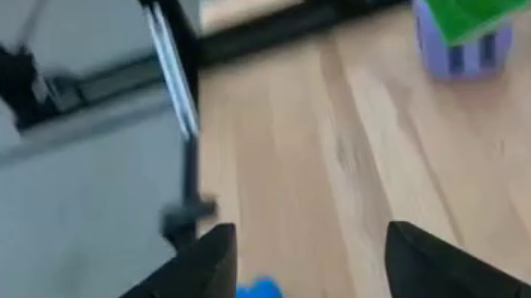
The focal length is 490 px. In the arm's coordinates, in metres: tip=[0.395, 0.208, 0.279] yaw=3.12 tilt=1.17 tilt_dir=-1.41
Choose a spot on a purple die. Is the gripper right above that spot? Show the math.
Purple die: at (473, 59)
Spot straight below the gripper: below the picture
Offset right in the picture ≈ 0.110 m
Offset up in the picture ≈ 0.336 m
Picture right, in the arm's axes = (cos(yaw), sin(yaw)) = (cos(3.12), sin(3.12)) = (-1.000, 0.022)
Picture up, in the arm's axes = (-sin(yaw), cos(yaw)) = (-0.022, -1.000)
Move = offset right × picture right + offset up × picture up = 0.110 × (-1.000, 0.022) + 0.336 × (-0.022, -1.000) = (-0.117, -0.334) m
Goal = tip + move = (0.395, 0.208) + (-0.117, -0.334) = (0.278, -0.126) m
Distance to move = √((-0.117)² + (-0.334)²) = 0.354 m
Lined up (within 0.02 m)? 0.354 ≥ 0.02, so no
